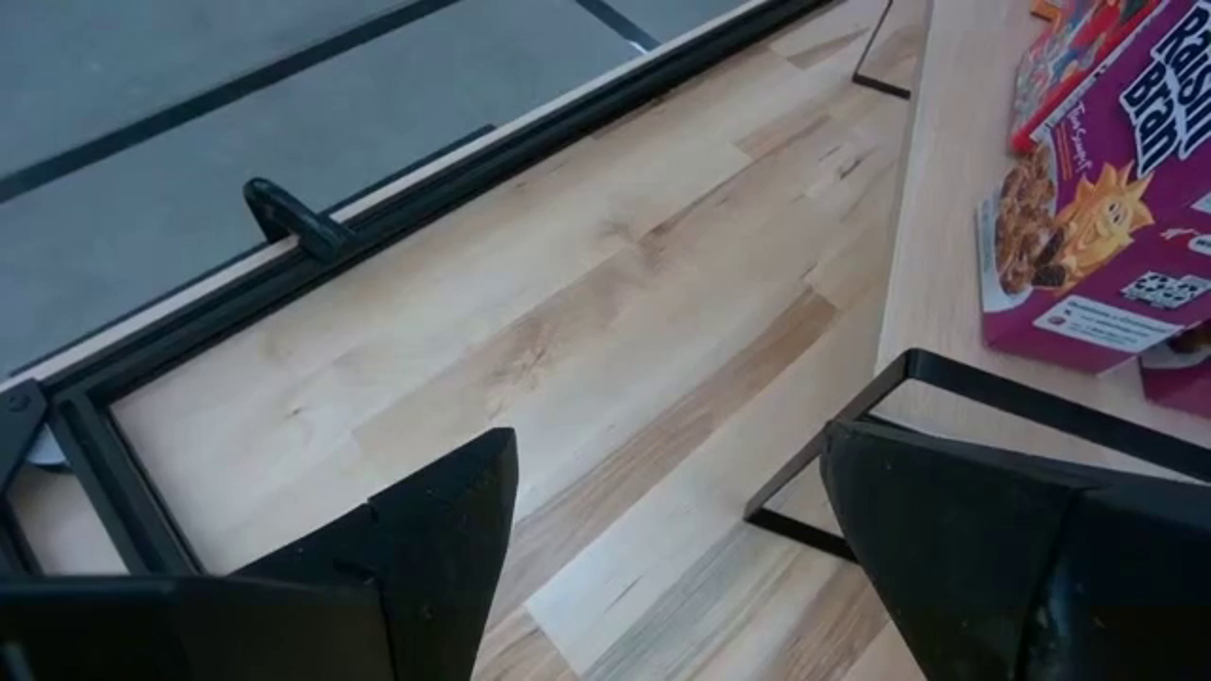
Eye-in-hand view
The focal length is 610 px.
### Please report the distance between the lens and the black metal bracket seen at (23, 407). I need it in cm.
28.6

